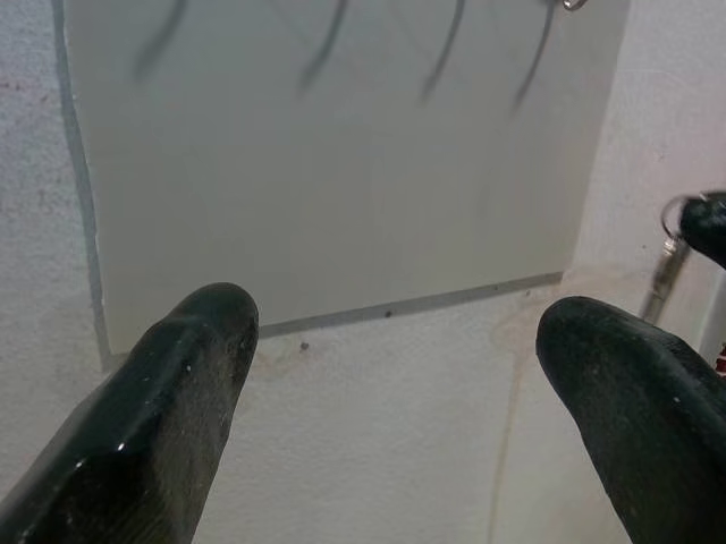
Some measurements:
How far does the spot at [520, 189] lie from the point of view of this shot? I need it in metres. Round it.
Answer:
0.29
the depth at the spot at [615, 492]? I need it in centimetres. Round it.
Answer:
8
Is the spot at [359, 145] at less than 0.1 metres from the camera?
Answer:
Nope.
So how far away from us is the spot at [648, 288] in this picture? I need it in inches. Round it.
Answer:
16
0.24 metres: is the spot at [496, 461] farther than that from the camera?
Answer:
Yep.
